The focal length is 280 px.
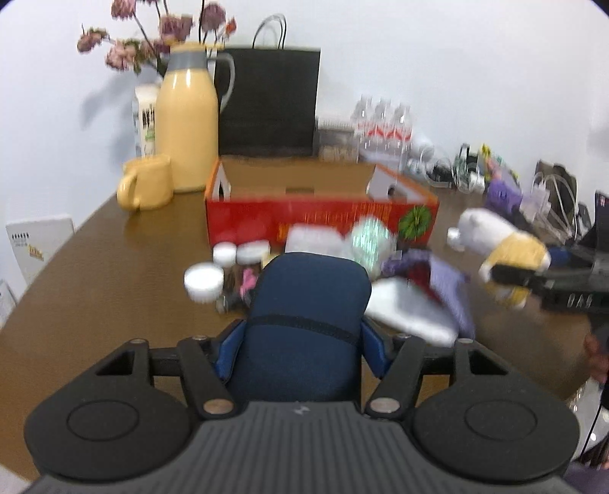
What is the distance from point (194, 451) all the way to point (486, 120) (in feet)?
3.812

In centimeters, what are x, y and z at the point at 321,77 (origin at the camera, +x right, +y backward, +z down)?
(5.5, -69.2, -49.7)

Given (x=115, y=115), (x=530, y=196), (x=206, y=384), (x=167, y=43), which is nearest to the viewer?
(x=206, y=384)

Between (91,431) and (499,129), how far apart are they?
1.242 metres

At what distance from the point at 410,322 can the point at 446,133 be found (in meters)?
0.841

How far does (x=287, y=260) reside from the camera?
15.4 cm

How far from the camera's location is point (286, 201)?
0.328 metres

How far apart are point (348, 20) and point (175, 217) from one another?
28.13 inches

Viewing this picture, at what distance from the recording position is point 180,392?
6.99 inches

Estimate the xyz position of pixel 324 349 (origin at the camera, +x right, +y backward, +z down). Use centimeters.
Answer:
(1.0, -12.1, 4.2)

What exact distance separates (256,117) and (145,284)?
508 millimetres

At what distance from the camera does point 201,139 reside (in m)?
0.509

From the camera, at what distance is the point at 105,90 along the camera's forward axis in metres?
0.583

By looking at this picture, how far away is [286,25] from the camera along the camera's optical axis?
1.945 feet

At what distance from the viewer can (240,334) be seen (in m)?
0.128

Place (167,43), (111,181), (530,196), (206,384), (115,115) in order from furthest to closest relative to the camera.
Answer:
(111,181)
(115,115)
(530,196)
(167,43)
(206,384)

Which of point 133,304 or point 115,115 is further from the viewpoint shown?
point 115,115

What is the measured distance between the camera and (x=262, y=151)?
67.1 centimetres

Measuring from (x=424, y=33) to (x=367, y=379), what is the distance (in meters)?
0.960

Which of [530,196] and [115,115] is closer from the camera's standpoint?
[530,196]

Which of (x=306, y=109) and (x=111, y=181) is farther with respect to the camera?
(x=111, y=181)

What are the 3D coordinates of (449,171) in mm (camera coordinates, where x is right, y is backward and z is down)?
(477, -806, -267)

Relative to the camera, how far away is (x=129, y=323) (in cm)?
23.0
